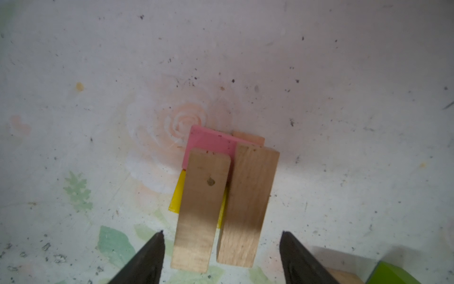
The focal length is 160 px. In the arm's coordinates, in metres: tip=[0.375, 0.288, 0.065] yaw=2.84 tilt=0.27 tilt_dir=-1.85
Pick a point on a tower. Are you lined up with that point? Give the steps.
Tower: at (245, 197)
Where the gripper would land: (220, 231)
Error right in the picture: about 0.015 m
Error up in the picture: about 0.022 m
Picture right, in the arm's axes = (cos(yaw), sin(yaw)) = (cos(2.84), sin(2.84)) = (-0.955, 0.297)
Picture up, in the arm's axes = (-sin(yaw), cos(yaw)) = (-0.297, -0.955)
Move = error right * picture right + error up * picture up = 0.015 * (-0.955, 0.297) + 0.022 * (-0.297, -0.955) = (-0.021, -0.017) m
New position = tip + move = (0.375, 0.288) + (-0.021, -0.017) = (0.354, 0.271) m
Distance to move = sqrt((-0.021)^2 + (-0.017)^2) = 0.027 m
Lined up (within 0.02 m)? 0.027 >= 0.02, so no
